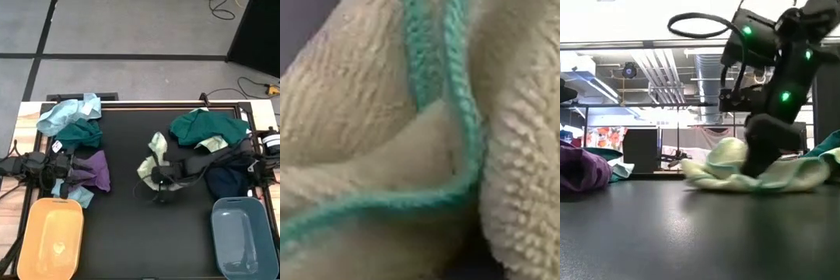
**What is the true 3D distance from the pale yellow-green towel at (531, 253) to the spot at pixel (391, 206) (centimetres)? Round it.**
3 cm

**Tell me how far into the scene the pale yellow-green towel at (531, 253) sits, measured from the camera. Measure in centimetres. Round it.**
8 cm

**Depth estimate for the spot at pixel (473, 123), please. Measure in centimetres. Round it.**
9 cm

